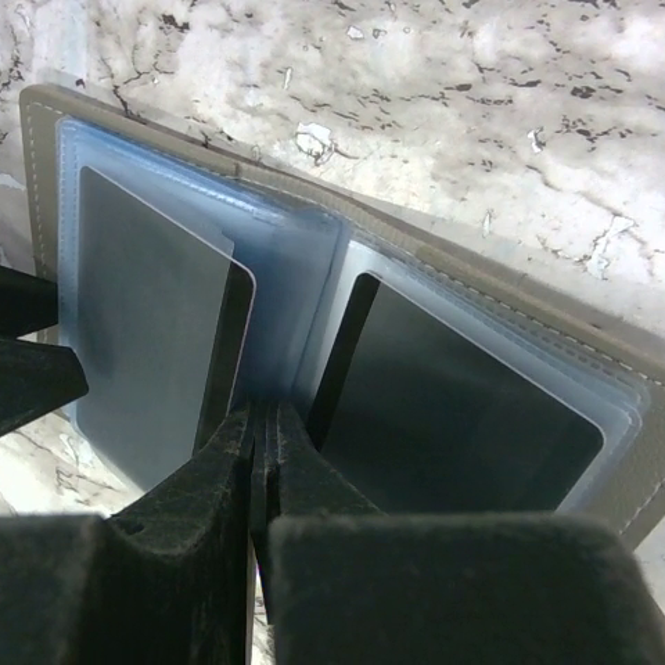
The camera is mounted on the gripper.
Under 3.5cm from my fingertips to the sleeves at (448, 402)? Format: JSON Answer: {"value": false}
